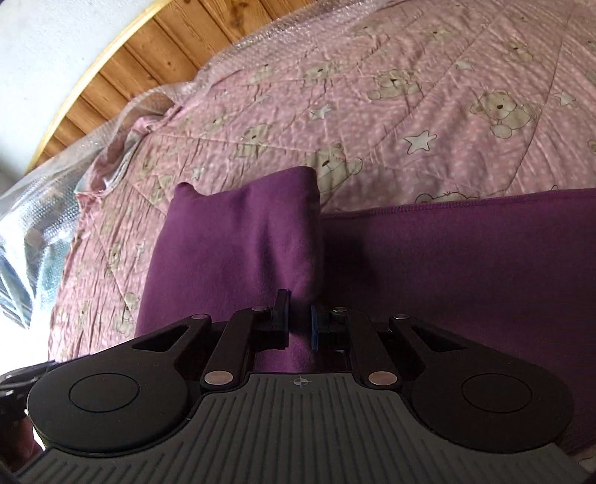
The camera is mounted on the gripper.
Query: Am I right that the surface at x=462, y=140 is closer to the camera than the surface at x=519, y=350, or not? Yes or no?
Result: No
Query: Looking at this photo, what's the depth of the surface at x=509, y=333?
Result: 0.113 m.
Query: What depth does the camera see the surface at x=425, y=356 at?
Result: Looks like 0.063 m.
